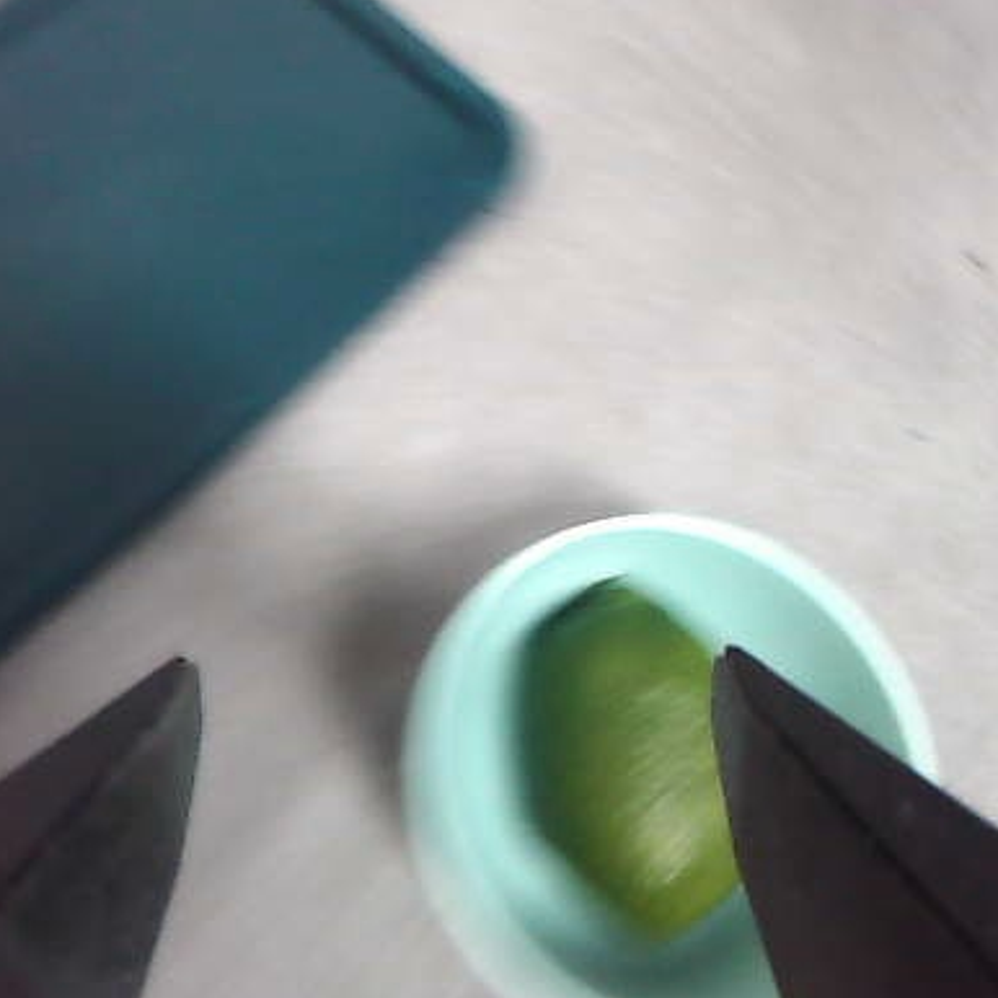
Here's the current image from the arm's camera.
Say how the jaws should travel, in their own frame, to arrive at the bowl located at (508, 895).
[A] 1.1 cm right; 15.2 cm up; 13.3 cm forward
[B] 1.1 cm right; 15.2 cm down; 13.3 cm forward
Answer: [B]
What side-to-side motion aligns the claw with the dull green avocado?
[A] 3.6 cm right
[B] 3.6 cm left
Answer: [A]
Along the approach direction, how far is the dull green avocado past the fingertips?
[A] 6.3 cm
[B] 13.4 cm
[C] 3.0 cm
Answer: [B]
